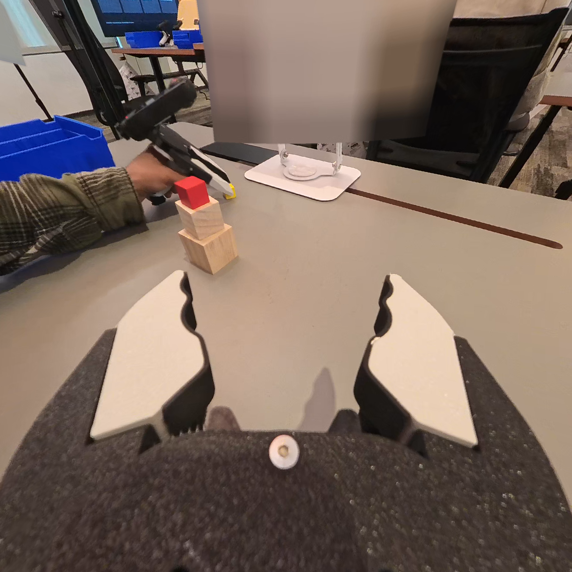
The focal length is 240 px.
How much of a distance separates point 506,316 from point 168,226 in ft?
1.622

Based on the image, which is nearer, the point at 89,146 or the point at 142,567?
the point at 142,567

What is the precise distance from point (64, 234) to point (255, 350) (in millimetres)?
318

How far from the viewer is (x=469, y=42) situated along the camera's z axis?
2.480ft

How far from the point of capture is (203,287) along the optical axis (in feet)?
1.039

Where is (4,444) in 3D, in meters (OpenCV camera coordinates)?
(-0.236, 0.133, 0.201)

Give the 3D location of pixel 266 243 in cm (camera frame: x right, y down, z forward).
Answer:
(-3.1, -6.6, 37.7)

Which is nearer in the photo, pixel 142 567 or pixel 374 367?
pixel 142 567

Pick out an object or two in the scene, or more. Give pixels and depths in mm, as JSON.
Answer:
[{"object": "blue bin", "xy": [52, 148], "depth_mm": 410}, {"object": "red cube", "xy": [192, 192], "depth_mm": 269}, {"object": "medium plain wooden cube", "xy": [200, 220], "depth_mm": 287}, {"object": "biggest wooden cube", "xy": [210, 249], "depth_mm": 308}]

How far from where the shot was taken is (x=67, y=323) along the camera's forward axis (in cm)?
28.2

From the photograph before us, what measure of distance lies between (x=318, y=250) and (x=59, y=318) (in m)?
0.342

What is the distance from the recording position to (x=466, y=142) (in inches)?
36.93

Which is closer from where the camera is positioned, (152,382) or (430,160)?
(152,382)

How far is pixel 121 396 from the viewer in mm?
62

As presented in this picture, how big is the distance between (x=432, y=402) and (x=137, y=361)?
8.4cm

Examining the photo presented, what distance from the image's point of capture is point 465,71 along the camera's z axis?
0.801 metres

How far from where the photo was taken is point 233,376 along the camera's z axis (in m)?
0.236

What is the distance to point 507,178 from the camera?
4.426 feet
